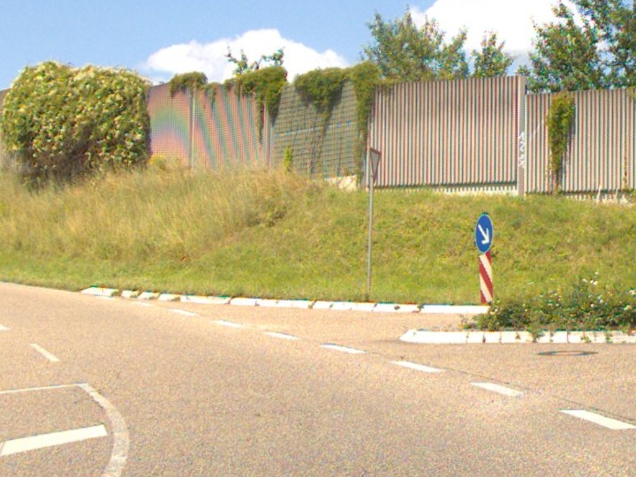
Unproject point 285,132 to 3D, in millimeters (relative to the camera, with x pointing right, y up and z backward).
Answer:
(-1004, 3224, -46106)

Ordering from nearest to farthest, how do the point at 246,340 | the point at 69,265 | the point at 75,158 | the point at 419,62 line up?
the point at 246,340, the point at 69,265, the point at 419,62, the point at 75,158

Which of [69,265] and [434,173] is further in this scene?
[69,265]

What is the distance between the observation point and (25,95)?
183 ft

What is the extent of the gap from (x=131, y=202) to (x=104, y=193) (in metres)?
1.54

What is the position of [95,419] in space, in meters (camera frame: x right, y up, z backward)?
(-1.95, -1.53, -13.03)

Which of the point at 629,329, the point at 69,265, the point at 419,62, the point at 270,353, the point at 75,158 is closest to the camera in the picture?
the point at 270,353

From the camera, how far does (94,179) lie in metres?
52.6

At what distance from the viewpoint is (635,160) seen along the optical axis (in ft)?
126

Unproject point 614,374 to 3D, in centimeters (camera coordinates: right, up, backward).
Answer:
(341, -151, -1621)

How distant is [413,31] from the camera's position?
1991 inches

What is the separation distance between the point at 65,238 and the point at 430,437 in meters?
37.8

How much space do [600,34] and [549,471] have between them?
121 ft

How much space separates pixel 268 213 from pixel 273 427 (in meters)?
29.3

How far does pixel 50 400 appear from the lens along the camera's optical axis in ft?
48.3

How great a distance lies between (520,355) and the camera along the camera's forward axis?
1920 cm

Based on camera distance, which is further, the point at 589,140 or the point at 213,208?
the point at 213,208

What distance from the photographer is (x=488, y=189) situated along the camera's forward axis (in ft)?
133

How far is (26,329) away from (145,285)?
36.0ft

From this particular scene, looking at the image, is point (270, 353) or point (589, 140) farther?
point (589, 140)

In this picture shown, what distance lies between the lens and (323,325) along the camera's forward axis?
25.7 m

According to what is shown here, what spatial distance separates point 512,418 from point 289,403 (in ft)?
8.88

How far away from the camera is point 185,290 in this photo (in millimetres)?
34254
